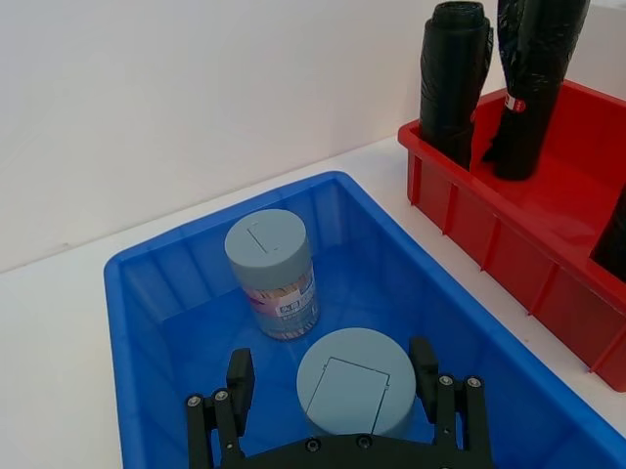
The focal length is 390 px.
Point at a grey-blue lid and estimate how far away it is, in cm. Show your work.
Location: (266, 244)
Opposite edges: (228, 256), (307, 243)
Span in the image = √((307 - 228)² + (256 - 243)²) = 80 px
Physical span ≈ 4.5 cm
Depth = focal length · physical span / span in the image = 390 · 4.5 / 80 = 21.9 cm
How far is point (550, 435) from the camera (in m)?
0.17
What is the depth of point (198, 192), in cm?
39.2
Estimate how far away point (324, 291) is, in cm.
29.4
